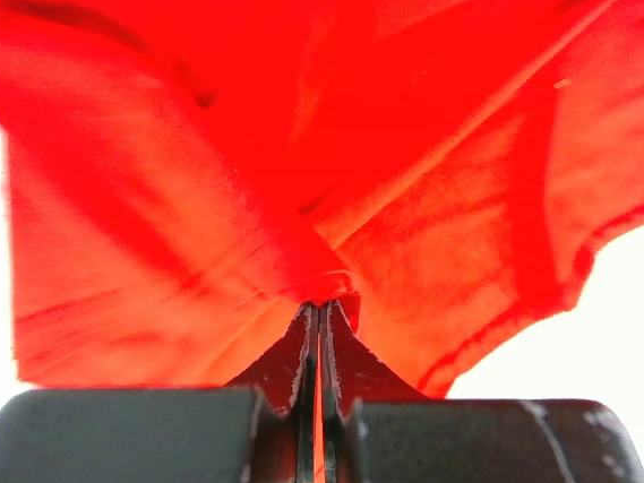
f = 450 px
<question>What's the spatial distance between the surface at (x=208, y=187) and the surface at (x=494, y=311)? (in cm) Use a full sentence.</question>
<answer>The surface at (x=494, y=311) lies at a distance from the surface at (x=208, y=187) of about 15.1 cm.</answer>
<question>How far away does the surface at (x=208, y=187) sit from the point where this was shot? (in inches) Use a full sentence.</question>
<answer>The surface at (x=208, y=187) has a depth from the camera of 7.6 in.</answer>
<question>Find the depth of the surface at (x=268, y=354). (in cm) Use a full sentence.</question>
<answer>The distance between the lens and the surface at (x=268, y=354) is 9.6 cm.</answer>
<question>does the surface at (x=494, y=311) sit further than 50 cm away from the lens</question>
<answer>no</answer>
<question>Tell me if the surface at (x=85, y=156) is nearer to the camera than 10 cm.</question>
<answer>no</answer>
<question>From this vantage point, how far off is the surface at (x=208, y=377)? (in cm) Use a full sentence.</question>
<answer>The surface at (x=208, y=377) has a depth from the camera of 23.3 cm.</answer>
